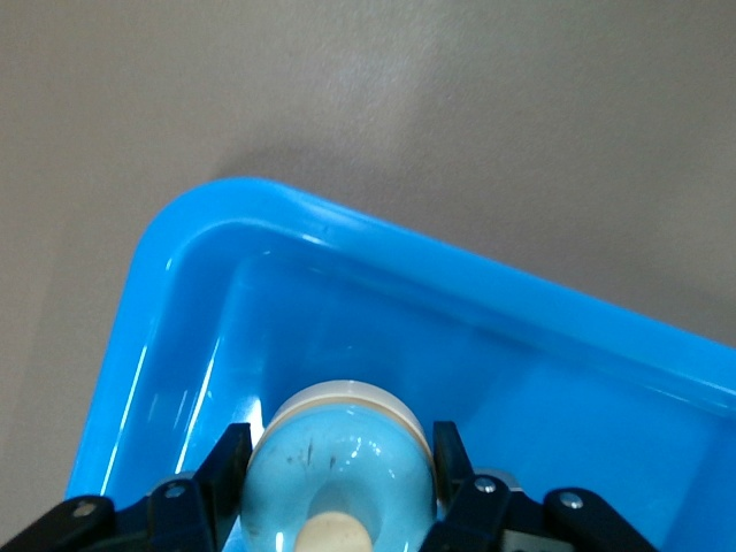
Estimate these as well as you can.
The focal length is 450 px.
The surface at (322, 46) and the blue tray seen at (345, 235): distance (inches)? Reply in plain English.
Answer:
Going straight from the surface at (322, 46) to the blue tray seen at (345, 235) covers 2.9 inches.
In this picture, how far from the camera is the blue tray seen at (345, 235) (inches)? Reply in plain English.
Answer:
The scene depth at the blue tray seen at (345, 235) is 5.1 inches.
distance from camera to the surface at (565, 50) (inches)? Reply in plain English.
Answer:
The camera sees the surface at (565, 50) at a depth of 6.0 inches.
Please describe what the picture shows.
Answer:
The picture shows a glossy light blue rounded object with a pale rim and a cream-coloured centre, held over a bright blue plastic tray on a plain greyish surface.
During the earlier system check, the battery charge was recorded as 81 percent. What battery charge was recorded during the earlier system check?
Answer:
The recorded battery charge was 81 percent.
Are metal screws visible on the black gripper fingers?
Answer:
Yes, metal screws are visible on the black gripper fingers.
